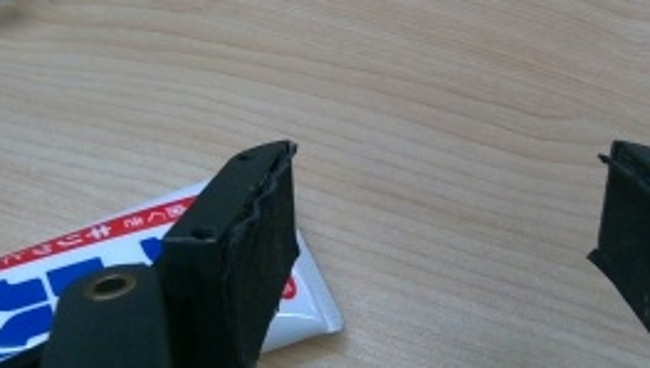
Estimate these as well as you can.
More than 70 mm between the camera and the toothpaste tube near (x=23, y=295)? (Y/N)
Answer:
Y
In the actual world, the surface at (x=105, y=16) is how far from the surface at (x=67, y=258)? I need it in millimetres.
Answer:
approx. 130 mm
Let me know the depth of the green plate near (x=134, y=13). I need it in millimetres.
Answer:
can't see any green plate
